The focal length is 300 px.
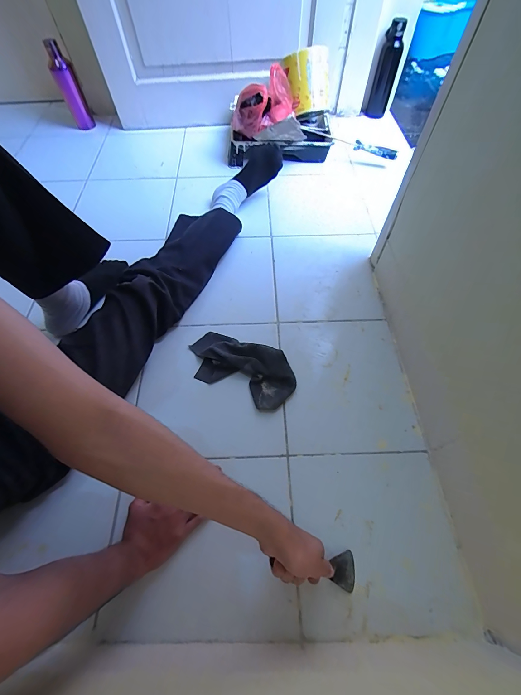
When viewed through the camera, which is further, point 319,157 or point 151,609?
point 319,157

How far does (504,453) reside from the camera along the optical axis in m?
0.502

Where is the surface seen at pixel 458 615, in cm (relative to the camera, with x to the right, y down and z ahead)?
(28.9, 38.9, 43.3)

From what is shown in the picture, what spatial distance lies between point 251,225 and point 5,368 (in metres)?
0.736

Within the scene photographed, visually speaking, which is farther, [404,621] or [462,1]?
[462,1]

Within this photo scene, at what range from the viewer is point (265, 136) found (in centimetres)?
92.9

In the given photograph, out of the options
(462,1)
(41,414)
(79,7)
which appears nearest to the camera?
(41,414)

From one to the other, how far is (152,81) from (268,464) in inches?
51.38

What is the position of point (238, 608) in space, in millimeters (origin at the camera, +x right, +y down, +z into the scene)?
(-34, 397, 452)

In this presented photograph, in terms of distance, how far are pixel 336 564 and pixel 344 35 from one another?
1.519 metres

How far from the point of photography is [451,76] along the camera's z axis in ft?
1.564

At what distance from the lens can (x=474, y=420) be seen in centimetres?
54.3

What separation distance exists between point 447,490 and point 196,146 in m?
1.317

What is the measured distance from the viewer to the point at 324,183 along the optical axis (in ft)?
3.177

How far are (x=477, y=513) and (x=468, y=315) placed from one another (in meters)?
0.362

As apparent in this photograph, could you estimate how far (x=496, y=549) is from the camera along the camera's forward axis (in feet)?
1.487

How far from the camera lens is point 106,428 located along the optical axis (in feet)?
0.970

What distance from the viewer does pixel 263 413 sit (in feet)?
1.942

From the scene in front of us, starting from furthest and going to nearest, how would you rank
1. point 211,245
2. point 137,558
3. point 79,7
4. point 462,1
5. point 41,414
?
point 462,1 > point 79,7 > point 211,245 > point 137,558 > point 41,414

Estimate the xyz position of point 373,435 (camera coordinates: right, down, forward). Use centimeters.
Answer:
(21.7, 16.8, 56.8)

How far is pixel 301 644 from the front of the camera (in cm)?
41.8

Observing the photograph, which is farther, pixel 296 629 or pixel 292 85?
pixel 292 85

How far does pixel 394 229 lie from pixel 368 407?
1.318ft
